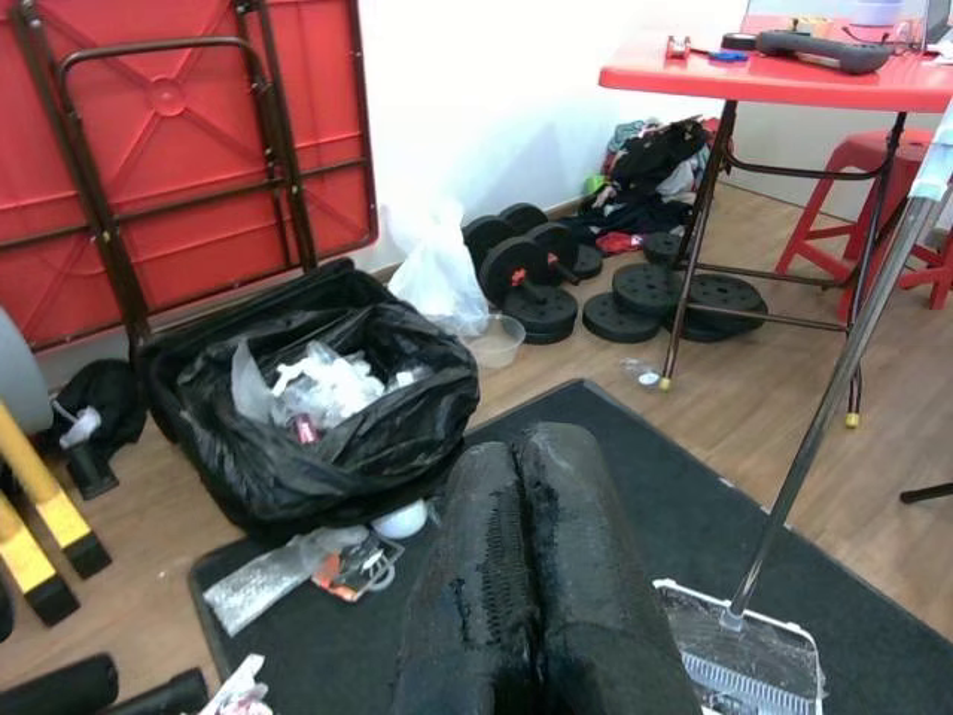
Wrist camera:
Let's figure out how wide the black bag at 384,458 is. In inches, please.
19.4 in

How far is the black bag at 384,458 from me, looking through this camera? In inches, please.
40.0 in

